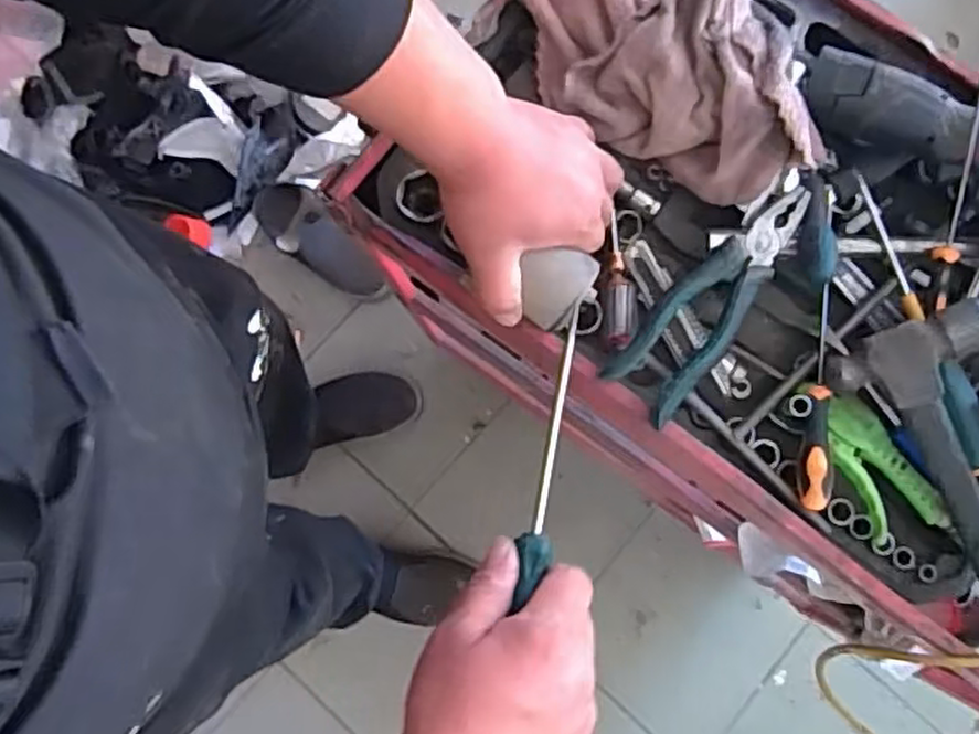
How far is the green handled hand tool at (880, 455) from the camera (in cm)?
58.0
